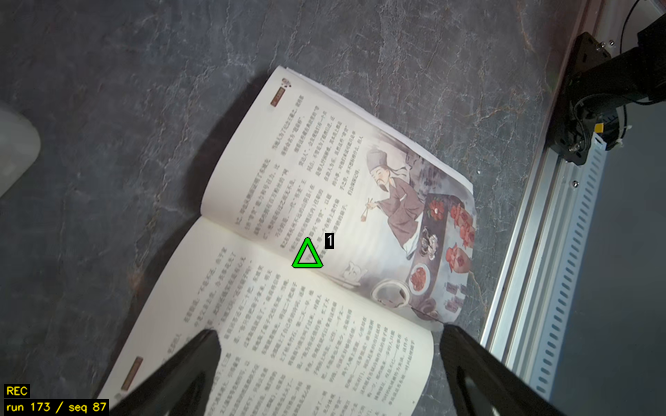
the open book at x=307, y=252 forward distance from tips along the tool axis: 10.9 cm
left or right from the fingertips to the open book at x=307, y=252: left
